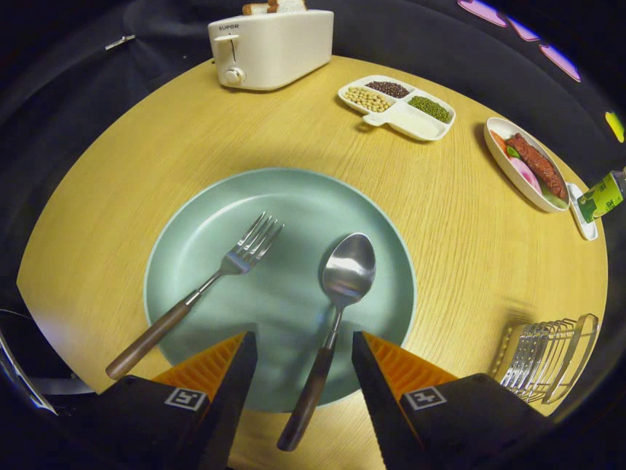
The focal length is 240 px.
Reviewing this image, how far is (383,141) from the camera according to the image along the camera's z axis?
25.5 cm

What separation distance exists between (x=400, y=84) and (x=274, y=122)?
0.246 m

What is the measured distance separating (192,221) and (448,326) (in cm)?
24.4

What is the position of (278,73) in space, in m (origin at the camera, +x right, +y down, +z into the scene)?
(-0.047, -0.265, 0.262)

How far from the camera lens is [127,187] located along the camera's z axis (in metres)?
0.221

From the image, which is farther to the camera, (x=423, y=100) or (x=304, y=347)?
(x=423, y=100)

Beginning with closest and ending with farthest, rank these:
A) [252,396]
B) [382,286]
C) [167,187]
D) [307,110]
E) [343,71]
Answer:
[252,396]
[382,286]
[167,187]
[307,110]
[343,71]

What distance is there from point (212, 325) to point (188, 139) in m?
0.251

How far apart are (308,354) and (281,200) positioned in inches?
5.69

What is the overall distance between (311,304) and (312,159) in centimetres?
16.2

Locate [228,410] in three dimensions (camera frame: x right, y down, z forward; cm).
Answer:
(-3.5, 8.2, 6.7)

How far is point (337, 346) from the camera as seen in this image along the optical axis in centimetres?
15.7

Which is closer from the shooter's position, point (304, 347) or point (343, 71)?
point (304, 347)

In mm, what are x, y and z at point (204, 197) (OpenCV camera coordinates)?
(-89, -37, 181)

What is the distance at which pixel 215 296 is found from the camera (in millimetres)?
170

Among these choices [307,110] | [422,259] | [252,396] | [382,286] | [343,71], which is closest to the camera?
[252,396]

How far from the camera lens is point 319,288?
0.581 ft

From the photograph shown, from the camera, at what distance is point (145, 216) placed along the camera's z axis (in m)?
0.205

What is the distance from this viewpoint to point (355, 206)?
0.644 feet

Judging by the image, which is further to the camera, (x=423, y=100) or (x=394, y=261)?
(x=423, y=100)

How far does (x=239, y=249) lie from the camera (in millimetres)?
182

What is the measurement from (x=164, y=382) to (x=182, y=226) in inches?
5.58

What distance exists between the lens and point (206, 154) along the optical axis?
0.786 feet
